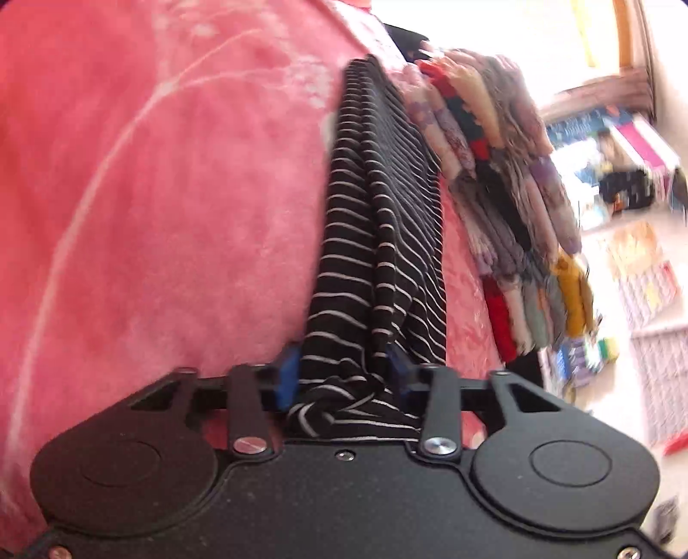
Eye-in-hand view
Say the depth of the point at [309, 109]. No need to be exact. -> About 21 centimetres.
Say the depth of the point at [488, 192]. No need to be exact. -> About 58 centimetres.
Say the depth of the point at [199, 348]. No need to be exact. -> About 10 centimetres.
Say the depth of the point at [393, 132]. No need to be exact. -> About 28 centimetres.
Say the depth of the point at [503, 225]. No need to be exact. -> About 60 centimetres.
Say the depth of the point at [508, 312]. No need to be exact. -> About 64 centimetres.
